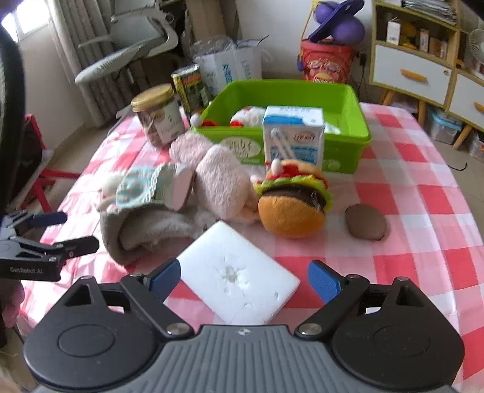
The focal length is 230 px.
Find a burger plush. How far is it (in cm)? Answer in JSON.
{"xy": [290, 206], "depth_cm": 19.5}
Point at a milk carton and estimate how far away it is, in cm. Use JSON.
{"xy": [293, 136], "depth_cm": 21.8}
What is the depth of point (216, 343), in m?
0.051
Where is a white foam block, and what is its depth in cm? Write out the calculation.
Location: (235, 272)
Edge pixels: (208, 308), (258, 248)
Size in the image = sqrt((258 - 208)^2 + (308 - 248)^2) = 78 px
Actual size: about 6.8 cm
Distance = focal length * actual size / size in the image = 230 * 6.8 / 78 = 20.1 cm
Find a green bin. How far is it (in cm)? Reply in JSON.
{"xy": [348, 100], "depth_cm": 36.2}
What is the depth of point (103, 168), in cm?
41.8
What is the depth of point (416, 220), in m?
0.228
